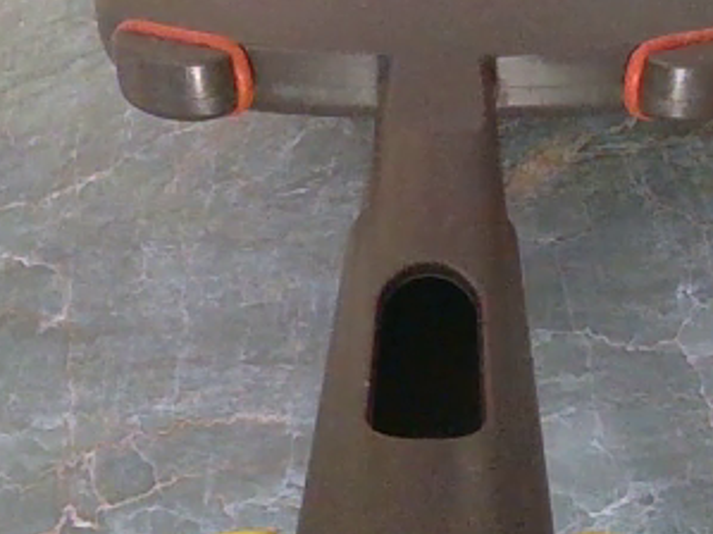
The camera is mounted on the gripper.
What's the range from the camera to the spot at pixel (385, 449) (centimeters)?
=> 8.8 centimeters.
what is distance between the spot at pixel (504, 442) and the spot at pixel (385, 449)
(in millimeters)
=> 12 millimeters.
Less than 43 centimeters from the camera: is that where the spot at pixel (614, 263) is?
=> Yes.
